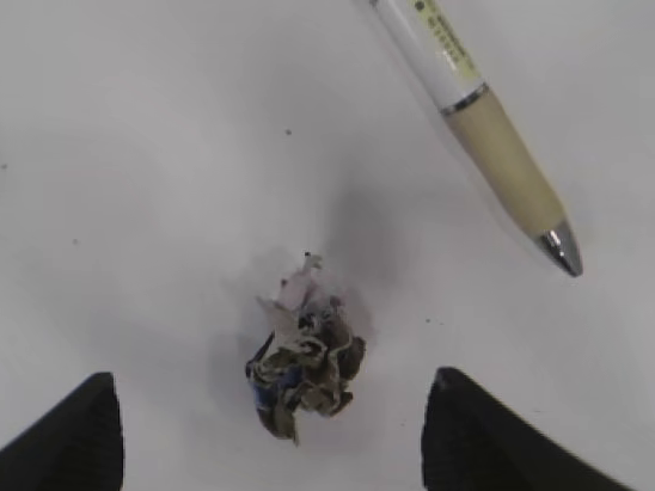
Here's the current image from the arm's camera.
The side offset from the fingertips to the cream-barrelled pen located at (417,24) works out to 3.4cm right.
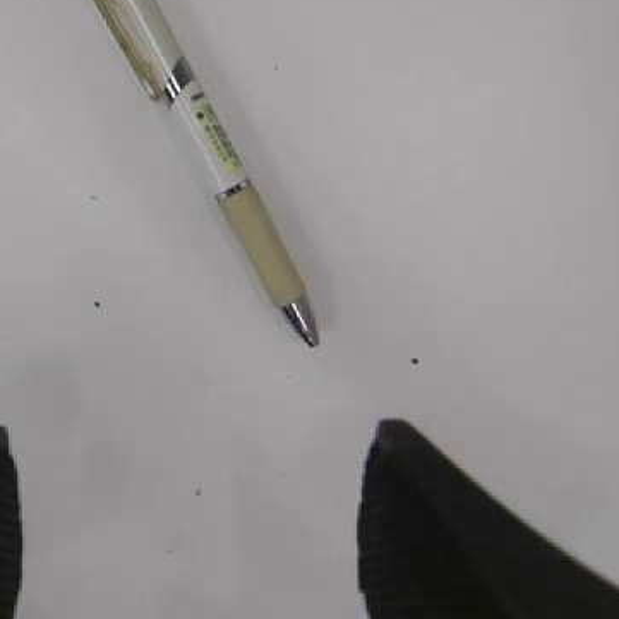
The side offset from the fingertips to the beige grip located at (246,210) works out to 2.0cm right.
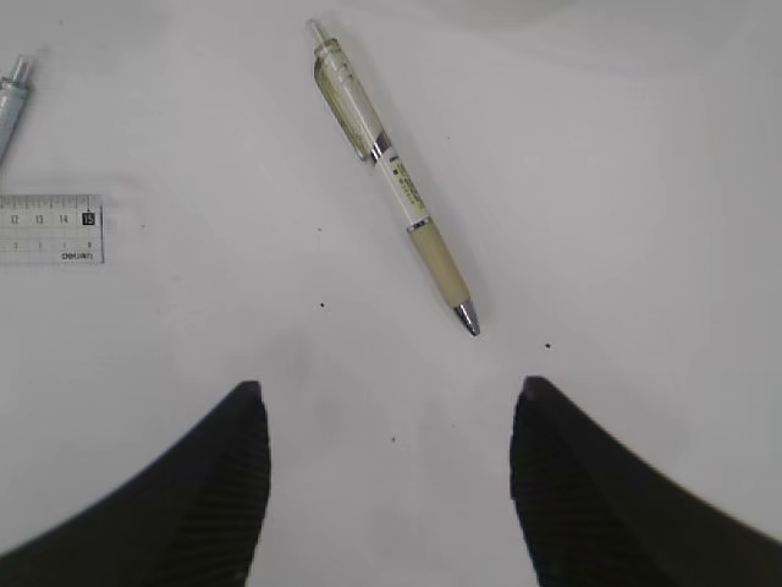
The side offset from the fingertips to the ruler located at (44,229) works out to 14.4cm left.
